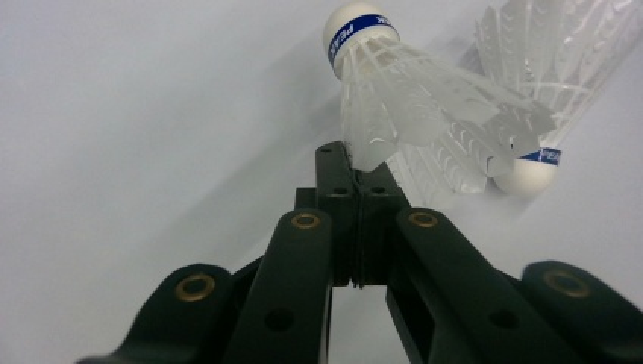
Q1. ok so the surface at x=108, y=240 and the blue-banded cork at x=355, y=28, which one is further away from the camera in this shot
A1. It would be the surface at x=108, y=240.

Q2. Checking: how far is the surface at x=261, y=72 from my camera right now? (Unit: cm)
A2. I'd estimate 16.3 centimetres.

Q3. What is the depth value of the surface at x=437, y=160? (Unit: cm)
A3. Maybe 11.1 centimetres.

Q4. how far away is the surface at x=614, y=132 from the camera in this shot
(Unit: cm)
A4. Roughly 17.6 centimetres.

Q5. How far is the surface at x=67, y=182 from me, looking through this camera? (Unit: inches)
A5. Maybe 5.8 inches.

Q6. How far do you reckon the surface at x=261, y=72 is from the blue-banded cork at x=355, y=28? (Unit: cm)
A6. Roughly 6.5 centimetres.

